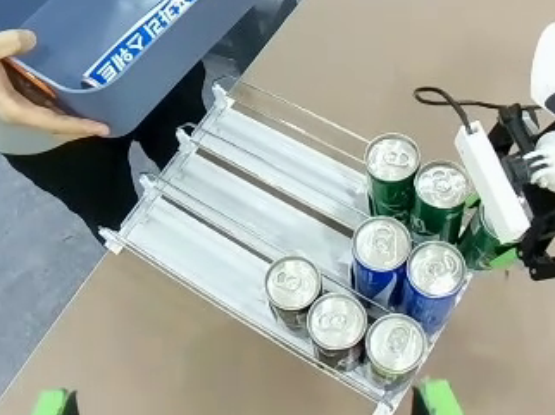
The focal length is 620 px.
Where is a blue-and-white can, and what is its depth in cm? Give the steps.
Location: (380, 238)
Endpoints: (352, 261), (405, 261)
Span in the image = 405 - 352 = 53 px
True span ≈ 4.6 cm
Distance = focal length * true span / span in the image = 620 * 4.6 / 53 = 53.8 cm
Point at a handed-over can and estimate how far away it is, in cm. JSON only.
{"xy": [435, 272], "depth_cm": 50.9}
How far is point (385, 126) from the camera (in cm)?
73.6
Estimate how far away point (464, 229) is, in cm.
55.0
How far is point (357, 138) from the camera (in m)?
0.735
